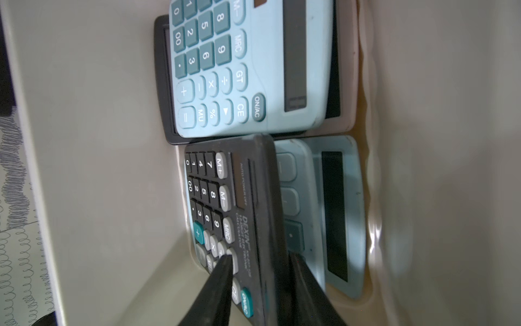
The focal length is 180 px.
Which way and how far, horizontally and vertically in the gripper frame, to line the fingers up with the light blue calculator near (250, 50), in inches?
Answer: left: 0.3 in, then up: 3.7 in
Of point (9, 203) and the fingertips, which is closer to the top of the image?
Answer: point (9, 203)
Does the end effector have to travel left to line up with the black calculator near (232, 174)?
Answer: yes
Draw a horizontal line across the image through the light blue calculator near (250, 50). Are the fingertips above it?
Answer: no
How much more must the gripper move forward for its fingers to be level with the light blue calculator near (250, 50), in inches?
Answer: 3.3 in
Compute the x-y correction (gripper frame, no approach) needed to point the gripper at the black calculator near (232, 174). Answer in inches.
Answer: left: 0.6 in, then up: 1.3 in
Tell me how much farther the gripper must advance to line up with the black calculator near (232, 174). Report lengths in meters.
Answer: 0.027 m
